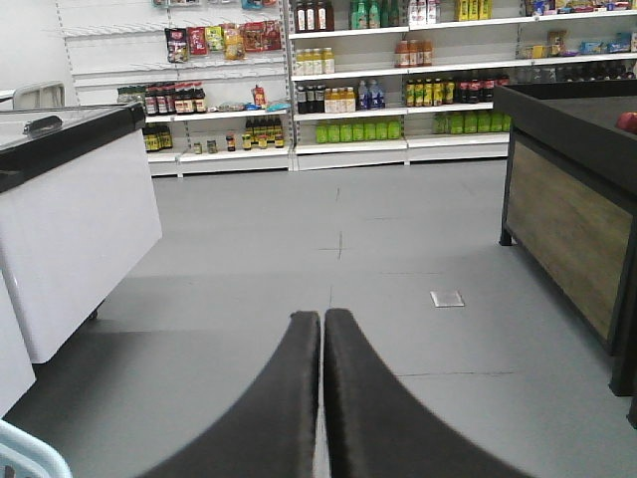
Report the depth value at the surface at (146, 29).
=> 400.6 cm
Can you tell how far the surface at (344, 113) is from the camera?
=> 385.9 cm
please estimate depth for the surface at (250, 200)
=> 333.9 cm
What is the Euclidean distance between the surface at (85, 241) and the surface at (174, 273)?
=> 98.9 cm
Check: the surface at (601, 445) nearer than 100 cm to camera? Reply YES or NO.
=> NO
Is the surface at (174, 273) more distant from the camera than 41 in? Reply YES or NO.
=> YES
